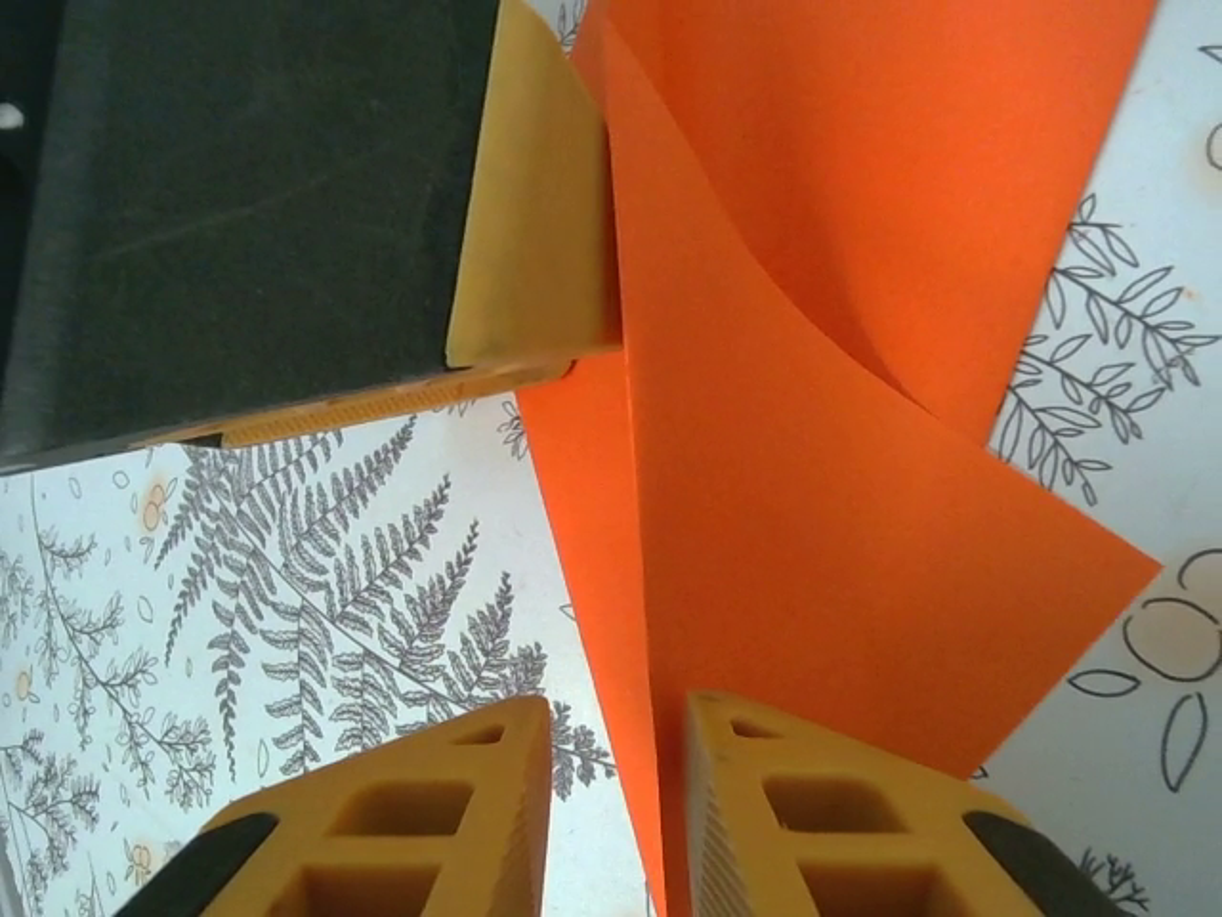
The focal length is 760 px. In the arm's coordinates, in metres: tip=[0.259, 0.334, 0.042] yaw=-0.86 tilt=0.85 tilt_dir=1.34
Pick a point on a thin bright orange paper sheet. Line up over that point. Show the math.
Thin bright orange paper sheet: pixel (850, 572)
Where the gripper would land: (659, 721)
Gap right in the picture ≈ 0.023 m
Gap up in the picture ≈ 0.019 m
Picture right, in the arm's axes = (cos(yaw), sin(yaw)) = (cos(-0.86), sin(-0.86)) = (0.652, -0.758)
Picture up, in the arm's axes = (-sin(yaw), cos(yaw)) = (0.758, 0.652)
Move = gap right × picture right + gap up × picture up = 0.023 × (0.652, -0.758) + 0.019 × (0.758, 0.652) = (0.029, -0.005) m
Goal = tip + move = (0.259, 0.334) + (0.029, -0.005) = (0.288, 0.329) m
Length of the move = √(0.029² + (-0.005)²) = 0.029 m
Lined up to begin with (within 0.02 m)? 0.029 ≥ 0.02, so no
